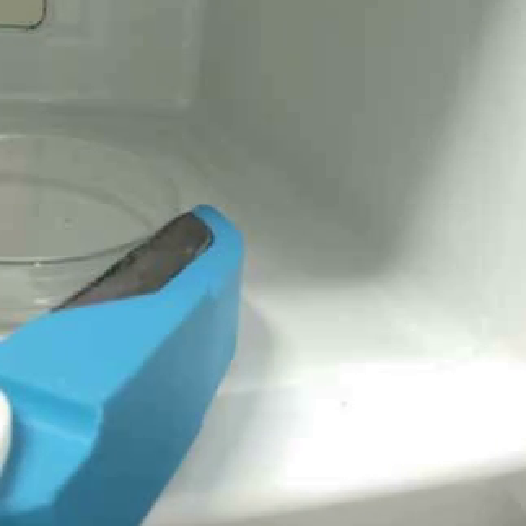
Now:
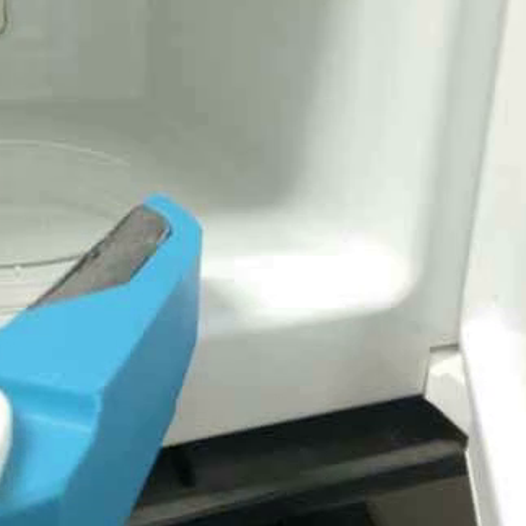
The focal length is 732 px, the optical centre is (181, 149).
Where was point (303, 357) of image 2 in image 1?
[440, 519]
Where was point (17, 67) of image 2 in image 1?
[52, 66]
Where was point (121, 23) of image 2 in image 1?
[174, 24]
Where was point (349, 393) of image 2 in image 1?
out of view
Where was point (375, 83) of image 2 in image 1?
out of view
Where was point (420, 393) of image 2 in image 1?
out of view
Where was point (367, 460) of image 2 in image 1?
out of view
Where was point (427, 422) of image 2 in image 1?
out of view
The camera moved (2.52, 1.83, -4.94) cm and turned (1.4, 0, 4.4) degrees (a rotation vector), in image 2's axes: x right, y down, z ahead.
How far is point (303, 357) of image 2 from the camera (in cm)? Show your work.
In image 1: (440, 519)
Lens distortion: small
Corrected for the turn = (440, 519) rotated by (-1.4, 0, -4.4) degrees = (472, 520)
Shift in x = 472 - 303 = 169 px
Pixels from centre = 472 - 181 = 291 px
Depth = (focal length × move right - pixels from centre × move ahead) / shift = (732 × 2.52 - 291 × (-4.94)) / 169 = (1844.64 - (-1437.54)) / 169 = 3282.18 / 169 = 19.4 cm
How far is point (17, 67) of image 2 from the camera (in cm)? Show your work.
In image 1: (52, 66)
Lens distortion: small
Corrected for the turn = (52, 66) rotated by (-1.4, 0, -4.4) degrees = (47, 94)
Shift in x = 47 - 17 = 30 px
Pixels from centre = 47 - 181 = -134 px
Depth = (focal length × move right - pixels from centre × move ahead) / shift = (732 × 2.52 - (-134) × (-4.94)) / 30 = (1844.64 - 661.96) / 30 = 1182.68 / 30 = 39.4 cm
